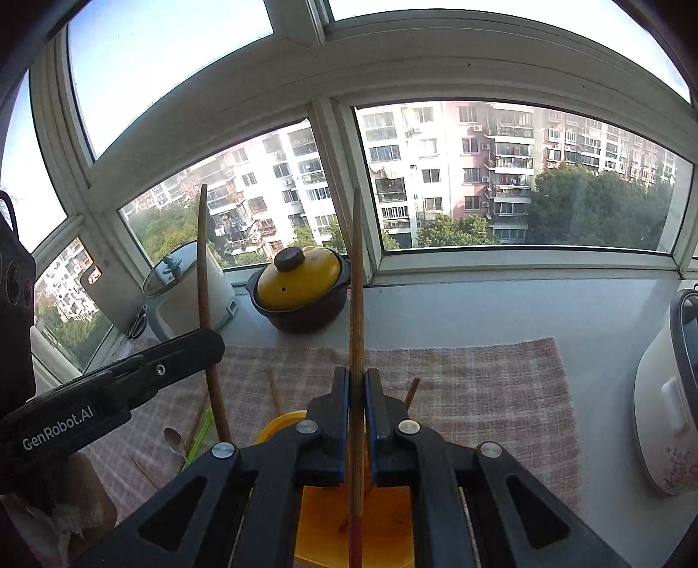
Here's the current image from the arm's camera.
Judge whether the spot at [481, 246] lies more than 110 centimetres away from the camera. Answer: No.
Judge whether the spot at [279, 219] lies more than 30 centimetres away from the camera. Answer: Yes.
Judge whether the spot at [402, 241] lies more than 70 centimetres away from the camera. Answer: No.
